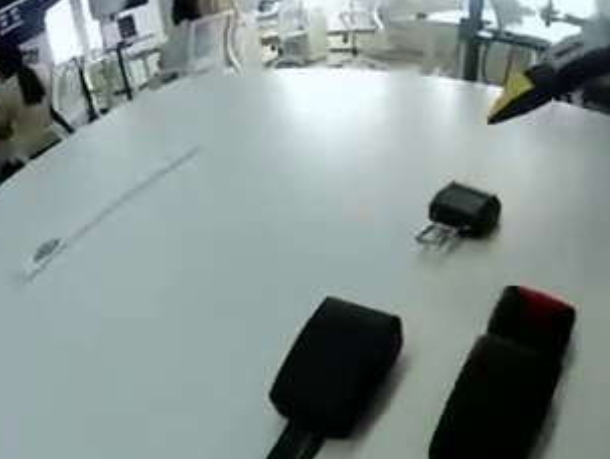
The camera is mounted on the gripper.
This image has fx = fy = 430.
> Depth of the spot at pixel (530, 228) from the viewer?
about 31.6 centimeters
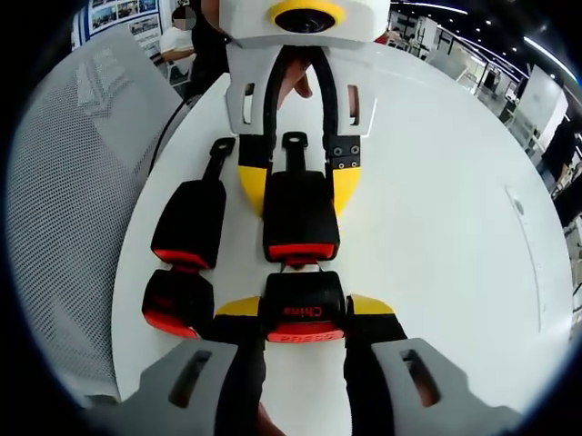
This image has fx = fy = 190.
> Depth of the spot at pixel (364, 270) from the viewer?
about 13.9 centimeters
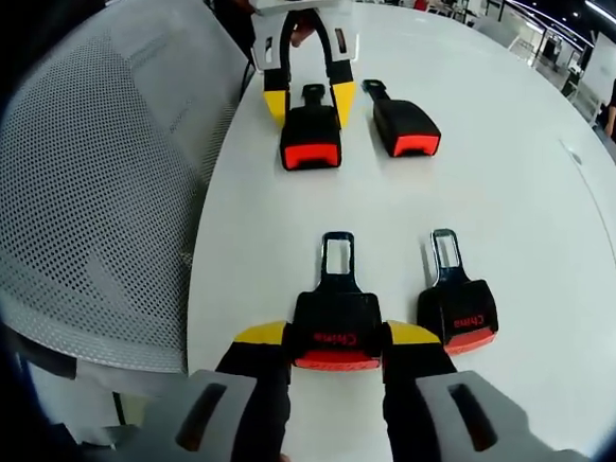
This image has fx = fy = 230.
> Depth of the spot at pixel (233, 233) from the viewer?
about 17.0 centimeters
